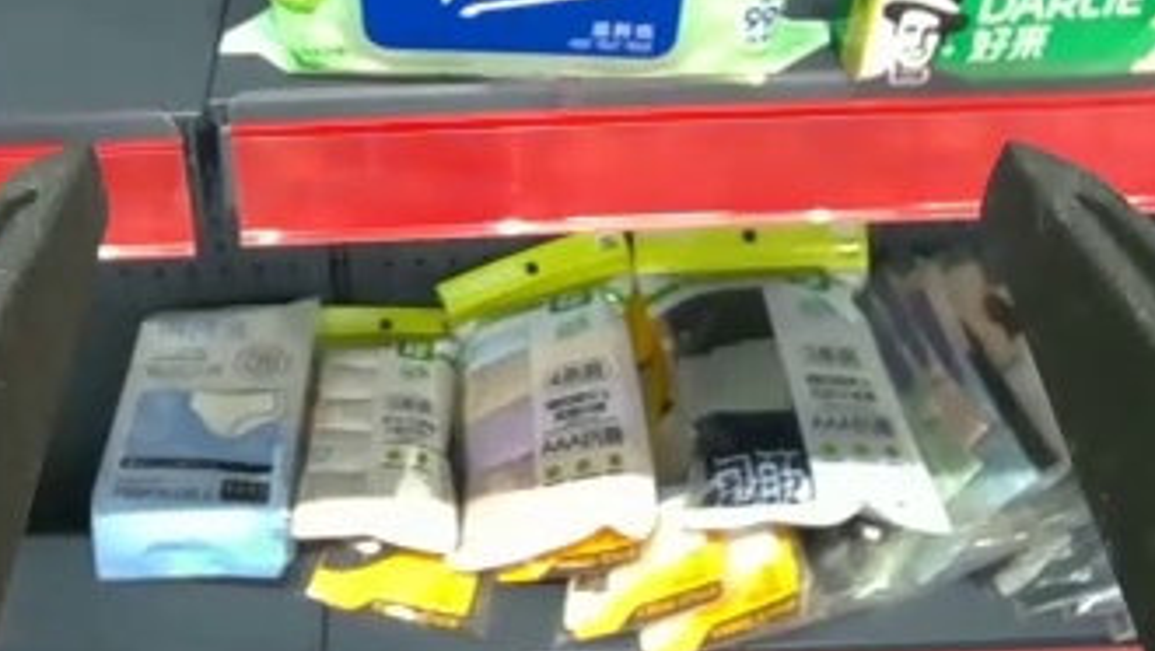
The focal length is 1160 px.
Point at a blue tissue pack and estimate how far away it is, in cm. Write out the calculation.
Position in the image: (201, 446)
Edge pixels: (187, 574), (215, 313)
Size in pixels = √((215 − 187)² + (574 − 313)²) = 262 px
Real size ≈ 17.5 cm
Distance from the camera = focal length × real size / size in pixels = 1160 × 17.5 / 262 = 77.5 cm
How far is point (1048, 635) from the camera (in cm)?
73.2
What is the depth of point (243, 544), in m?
0.697
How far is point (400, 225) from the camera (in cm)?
37.2
